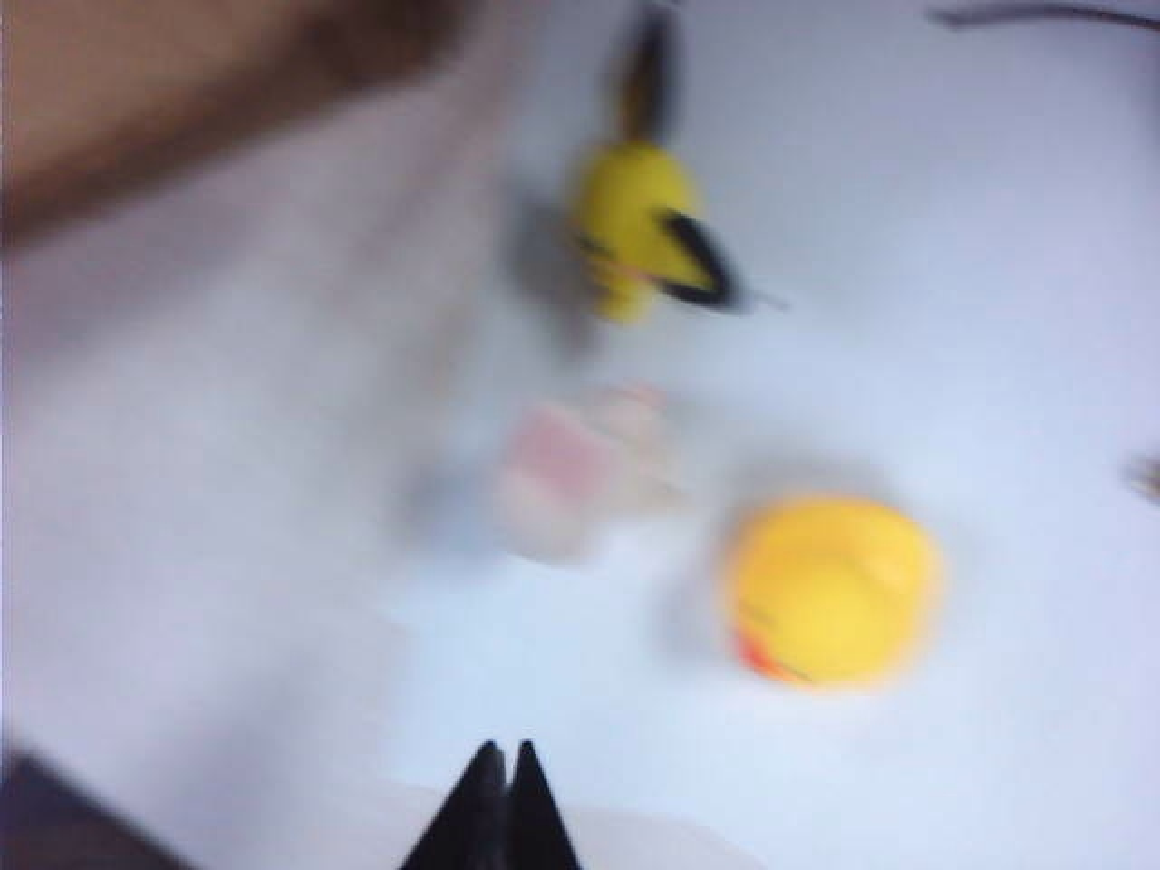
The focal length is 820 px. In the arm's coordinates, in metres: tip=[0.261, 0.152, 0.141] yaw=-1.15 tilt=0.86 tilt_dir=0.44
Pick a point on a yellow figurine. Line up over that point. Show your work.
Yellow figurine: at (831, 575)
Where the gripper would land: (563, 725)
Error right in the picture ≈ 0.057 m
Error up in the picture ≈ 0.032 m
Picture right, in the arm's axes = (cos(yaw), sin(yaw)) = (cos(-1.15), sin(-1.15)) = (0.408, -0.913)
Picture up, in the arm's axes = (-sin(yaw), cos(yaw)) = (0.913, 0.408)
Move = error right * picture right + error up * picture up = 0.057 * (0.408, -0.913) + 0.032 * (0.913, 0.408) = (0.052, -0.039) m
Goal = tip + move = (0.261, 0.152) + (0.052, -0.039) = (0.313, 0.113) m
Distance to move = sqrt(0.052^2 + (-0.039)^2) = 0.065 m
Lined up before the move (within 0.02 m)? 0.065 >= 0.02, so no
